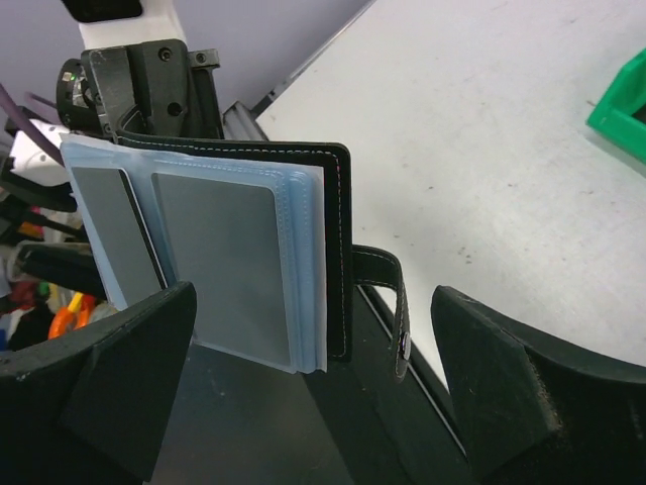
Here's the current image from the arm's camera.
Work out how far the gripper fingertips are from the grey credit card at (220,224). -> Approximately 43 mm.
